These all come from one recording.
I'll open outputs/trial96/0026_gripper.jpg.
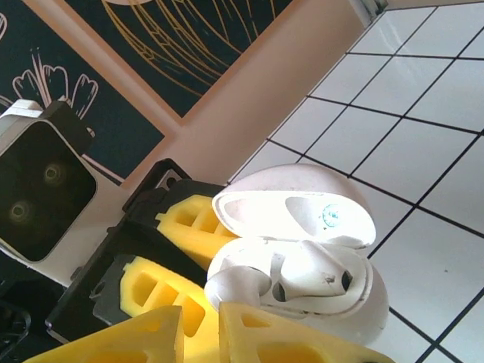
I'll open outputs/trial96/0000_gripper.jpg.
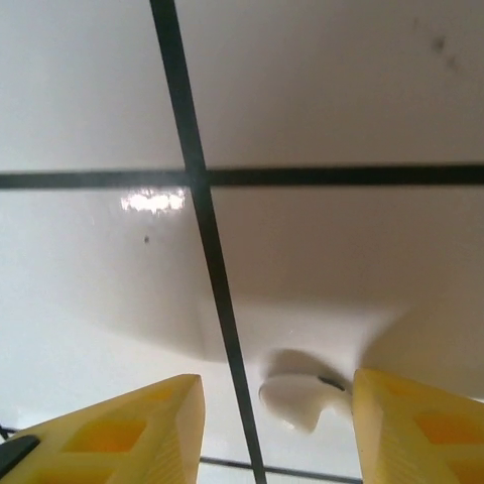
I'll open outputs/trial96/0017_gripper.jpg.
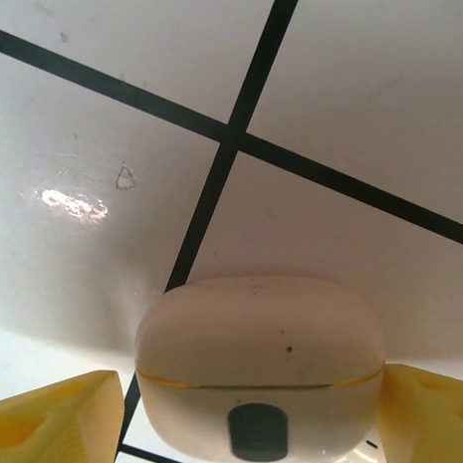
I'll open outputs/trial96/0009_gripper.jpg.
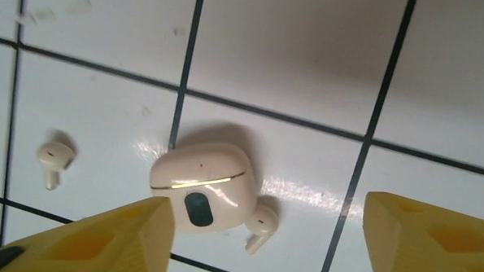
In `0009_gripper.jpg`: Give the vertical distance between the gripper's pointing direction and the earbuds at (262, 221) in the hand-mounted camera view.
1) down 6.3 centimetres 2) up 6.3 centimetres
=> 1
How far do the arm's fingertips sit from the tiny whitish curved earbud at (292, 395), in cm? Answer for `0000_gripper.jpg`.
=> 0.6 centimetres
